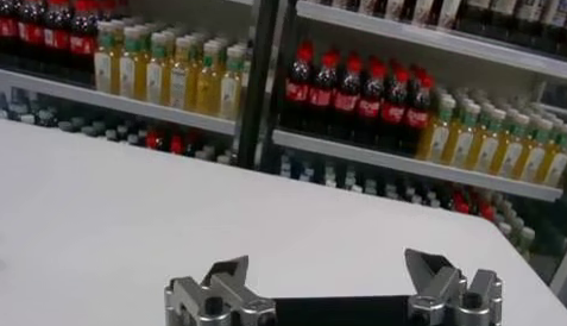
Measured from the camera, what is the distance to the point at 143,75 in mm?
1178

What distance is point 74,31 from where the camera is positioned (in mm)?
1156

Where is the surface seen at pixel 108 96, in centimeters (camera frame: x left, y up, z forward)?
(49.0, 18.5, 116.9)

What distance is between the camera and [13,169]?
536 mm

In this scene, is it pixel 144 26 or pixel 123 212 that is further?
pixel 144 26

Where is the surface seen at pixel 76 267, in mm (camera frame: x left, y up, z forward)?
(193, -98, 385)

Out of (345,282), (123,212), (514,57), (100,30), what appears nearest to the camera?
(345,282)

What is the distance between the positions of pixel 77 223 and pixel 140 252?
0.283 ft

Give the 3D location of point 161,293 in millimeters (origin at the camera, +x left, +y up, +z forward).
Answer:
(112, -120, 370)

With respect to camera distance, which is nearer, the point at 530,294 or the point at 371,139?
the point at 530,294

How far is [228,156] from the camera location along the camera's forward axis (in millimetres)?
1330

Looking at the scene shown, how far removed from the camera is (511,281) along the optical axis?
1.598 feet

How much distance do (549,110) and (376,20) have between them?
70.3 centimetres

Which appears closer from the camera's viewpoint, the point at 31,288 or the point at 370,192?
the point at 31,288

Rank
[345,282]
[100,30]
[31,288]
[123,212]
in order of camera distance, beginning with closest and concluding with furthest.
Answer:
[31,288] < [345,282] < [123,212] < [100,30]

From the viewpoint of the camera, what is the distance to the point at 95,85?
3.935 feet

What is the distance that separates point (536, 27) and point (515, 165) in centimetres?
38.9

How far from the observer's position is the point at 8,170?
1.742 feet

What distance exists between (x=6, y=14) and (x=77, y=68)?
0.704 feet

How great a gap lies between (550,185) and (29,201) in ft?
4.171

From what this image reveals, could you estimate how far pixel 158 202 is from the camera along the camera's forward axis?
1.709 feet

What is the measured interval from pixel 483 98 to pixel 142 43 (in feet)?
3.456

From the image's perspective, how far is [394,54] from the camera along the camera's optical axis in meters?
1.343
